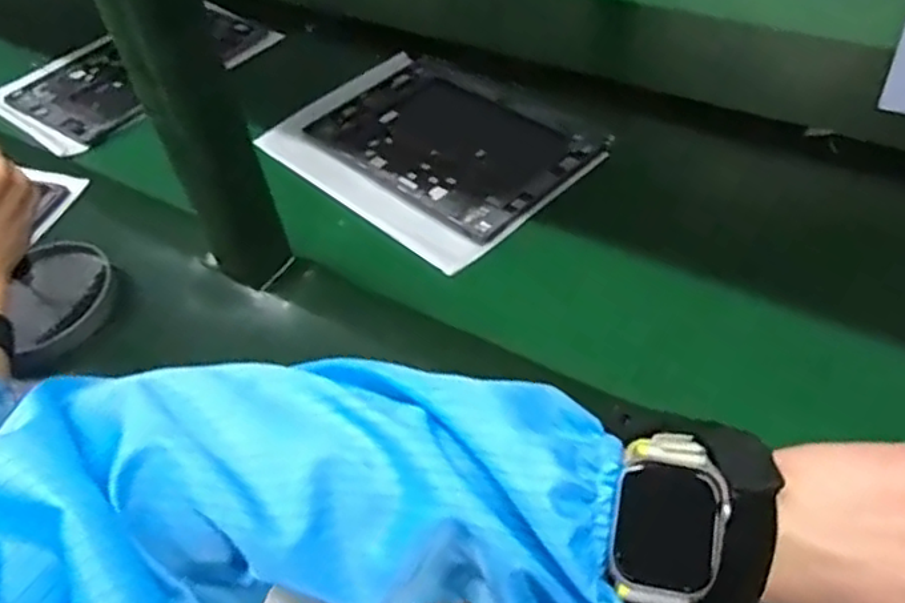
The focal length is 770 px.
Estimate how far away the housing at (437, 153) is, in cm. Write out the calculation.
Edge pixels: (303, 127), (609, 149)
Real span ≈ 29.3 cm
Span in the image = √((609 - 303)² + (149 - 127)²) = 307 px
Depth = focal length · real span / span in the image = 770 · 29.3 / 307 = 73.5 cm
